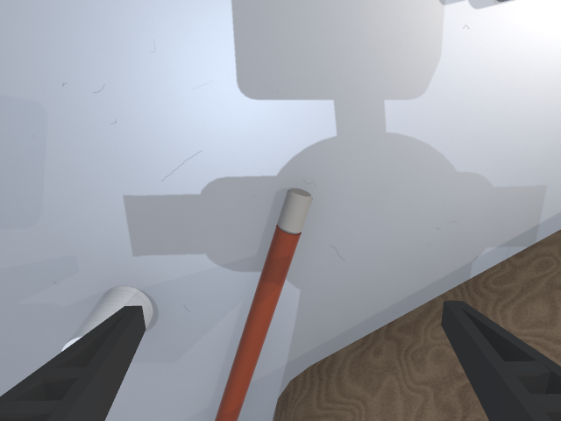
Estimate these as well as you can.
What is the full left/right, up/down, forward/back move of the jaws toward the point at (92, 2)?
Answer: left 6.1 centimeters, then up 7.0 centimeters, then forward 6.2 centimeters
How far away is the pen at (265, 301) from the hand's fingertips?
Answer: 6.1 centimeters
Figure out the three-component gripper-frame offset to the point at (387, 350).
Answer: right 3.6 centimeters, then down 4.9 centimeters, then forward 4.9 centimeters
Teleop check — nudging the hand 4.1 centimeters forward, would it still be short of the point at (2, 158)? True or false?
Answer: true
